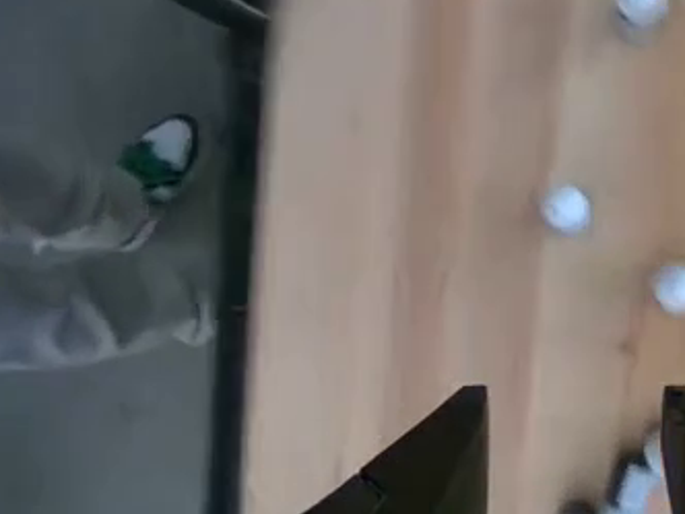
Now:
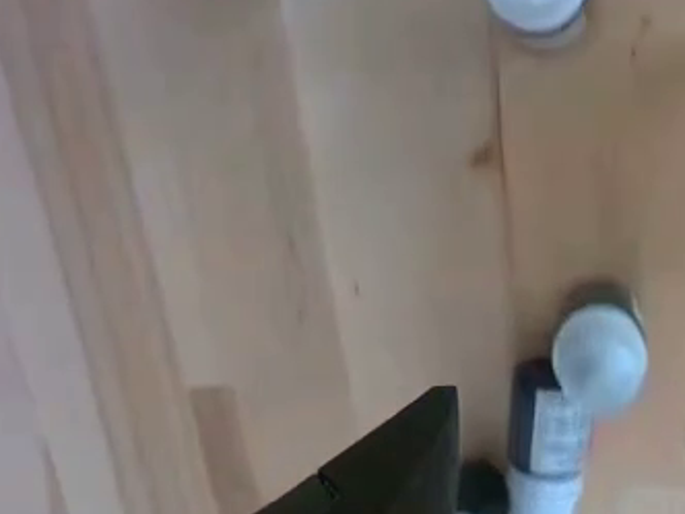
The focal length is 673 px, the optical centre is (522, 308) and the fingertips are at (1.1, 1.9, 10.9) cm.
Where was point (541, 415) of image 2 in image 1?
[630, 477]
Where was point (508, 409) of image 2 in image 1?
[605, 475]
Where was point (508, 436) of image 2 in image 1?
[606, 487]
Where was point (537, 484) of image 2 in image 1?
out of view
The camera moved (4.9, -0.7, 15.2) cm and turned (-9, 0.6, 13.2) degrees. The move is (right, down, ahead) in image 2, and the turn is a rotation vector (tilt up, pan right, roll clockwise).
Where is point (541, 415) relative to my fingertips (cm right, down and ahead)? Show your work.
Match in image 1: (630, 477)
Lens distortion: small
Without the rotation = (630, 477) rotated by (9, -0.6, -13.2) degrees = (643, 341)
Disparity in x = 643 - 541 = 102 px
Pixels from centre = 643 - 522 = 121 px
Depth = (focal length · move right - pixels from centre · move ahead) / disparity = (673 · 4.9 - 121 · 15.2) / 102 = (3297.7 - 1839.2) / 102 = 1458.5 / 102 = 14.3 cm
Right of the camera = (x - centre x) · depth / focal length = (541 - 522) · 14.3 / 673 = 0.4 cm
Down from the camera = (y - centre y) · depth / focal length = (415 - 308) · 14.3 / 673 = 2.3 cm
From the fingertips = (right, down, depth) - fingertips = (0.4, 2.3, 14.3) - (1.1, 1.9, 10.9) = (-0.7, 0.4, 3.4) cm
Between the fingers? no
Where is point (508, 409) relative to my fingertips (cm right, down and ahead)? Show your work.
Match in image 1: (605, 475)
Lens distortion: small
Without the rotation = (605, 475) rotated by (9, -0.6, -13.2) degrees = (619, 345)
Disparity in x = 619 - 508 = 111 px
Pixels from centre = 619 - 522 = 97 px
Depth = (focal length · move right - pixels from centre · move ahead) / disparity = (673 · 4.9 - 97 · 15.2) / 111 = (3297.7 - 1474.4) / 111 = 1823.3 / 111 = 16.4 cm
Right of the camera = (x - centre x) · depth / focal length = (508 - 522) · 16.4 / 673 = -0.3 cm
Down from the camera = (y - centre y) · depth / focal length = (409 - 308) · 16.4 / 673 = 2.5 cm
From the fingertips = (right, down, depth) - fingertips = (-0.3, 2.5, 16.4) - (1.1, 1.9, 10.9) = (-1.4, 0.6, 5.5) cm
Between the fingers? no
